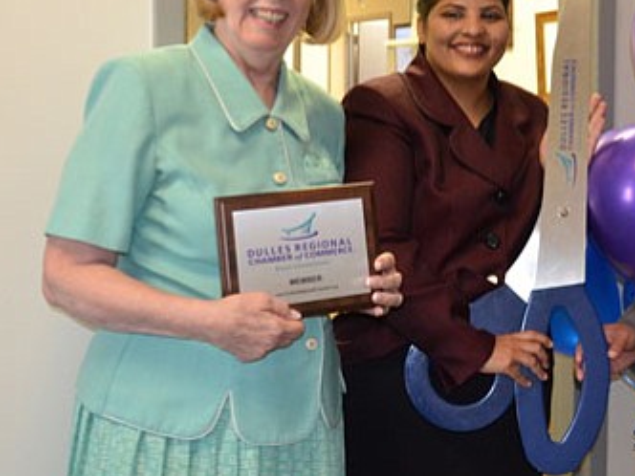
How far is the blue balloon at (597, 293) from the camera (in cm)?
185.6
